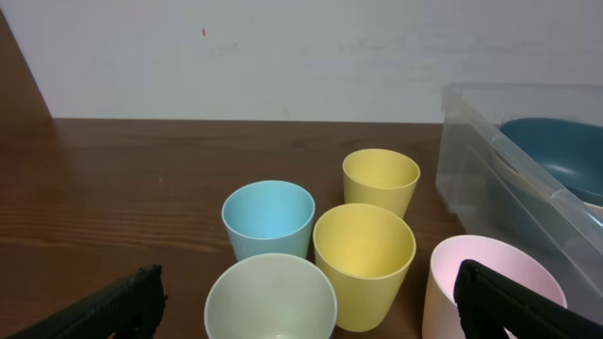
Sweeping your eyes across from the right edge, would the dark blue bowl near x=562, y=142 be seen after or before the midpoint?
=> before
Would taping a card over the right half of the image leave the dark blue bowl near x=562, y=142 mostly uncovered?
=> no
